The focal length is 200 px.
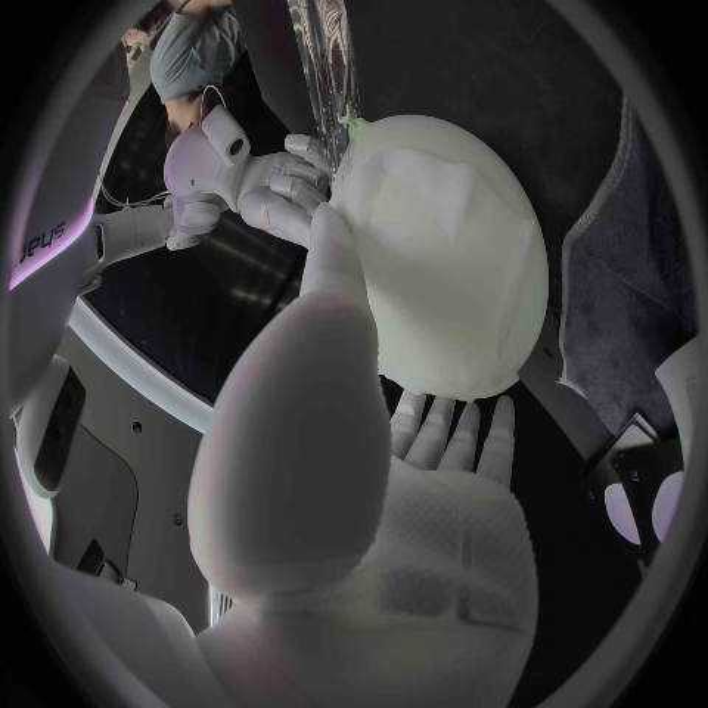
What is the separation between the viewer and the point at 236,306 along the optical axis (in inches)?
40.01

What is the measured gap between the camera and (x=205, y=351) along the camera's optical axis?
42.55 inches

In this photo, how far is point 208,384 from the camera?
1204 mm

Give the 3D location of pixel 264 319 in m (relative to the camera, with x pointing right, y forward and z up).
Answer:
(-0.552, 1.106, 0.173)

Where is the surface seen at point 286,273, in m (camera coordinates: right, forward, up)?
(-0.388, 1.019, 0.358)

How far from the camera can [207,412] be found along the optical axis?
119.7 centimetres

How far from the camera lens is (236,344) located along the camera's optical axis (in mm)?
1130

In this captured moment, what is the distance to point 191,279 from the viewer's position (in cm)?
84.3

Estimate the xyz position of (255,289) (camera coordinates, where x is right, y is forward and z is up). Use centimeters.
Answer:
(-56.6, 100.7, 29.3)

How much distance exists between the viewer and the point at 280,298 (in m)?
1.086

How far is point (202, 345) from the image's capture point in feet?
3.457

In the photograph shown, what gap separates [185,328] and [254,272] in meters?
0.551

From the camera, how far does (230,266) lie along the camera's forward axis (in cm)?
89.5
